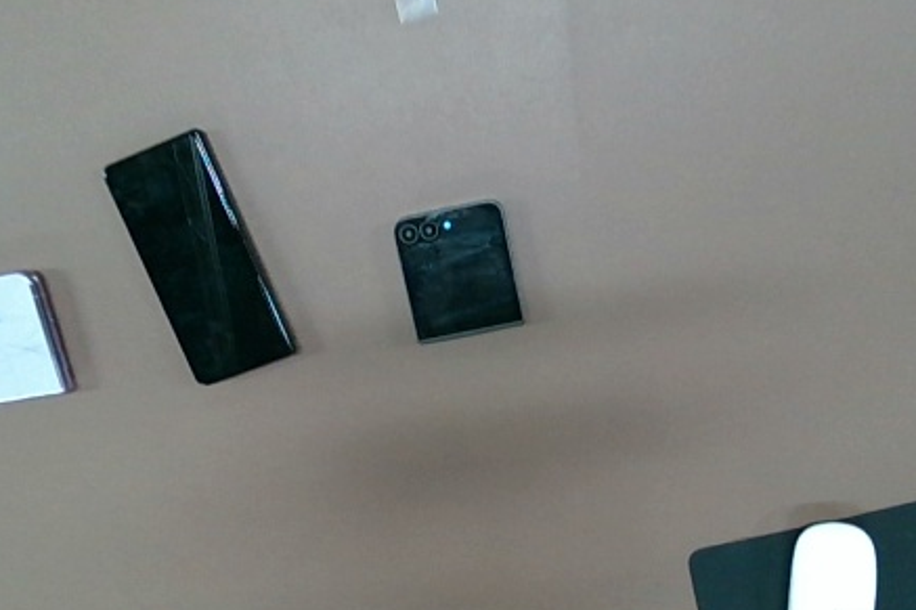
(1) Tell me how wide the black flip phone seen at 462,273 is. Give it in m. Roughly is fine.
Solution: The estimated width of the black flip phone seen at 462,273 is 0.07 metres.
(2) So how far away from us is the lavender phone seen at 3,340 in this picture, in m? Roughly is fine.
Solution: From the viewpoint of this photo, the lavender phone seen at 3,340 is 0.54 metres away.
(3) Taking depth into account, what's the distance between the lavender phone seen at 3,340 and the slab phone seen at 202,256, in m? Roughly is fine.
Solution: distance from the lavender phone seen at 3,340 to the slab phone seen at 202,256 is roughly 0.15 metres
